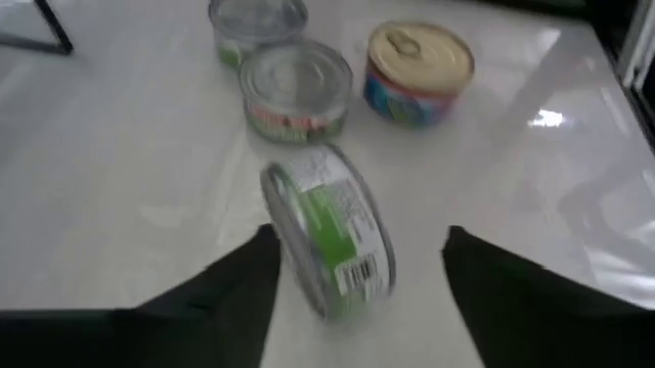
Does the hand show up to the left of the silver-topped tin at 297,91 in the frame? Reply YES or NO.
Answer: NO
From the gripper's fingertips, which is farther away: the gold-topped tin at 420,71 or the green-labelled tin at 330,243?
Answer: the gold-topped tin
To be at the silver-topped tin at 297,91, must the green-labelled tin at 330,243 go farther from the camera or closer to it?
Answer: farther
From the silver-topped tin at 297,91, is the green-labelled tin at 330,243 down or up in the frame?
Answer: down
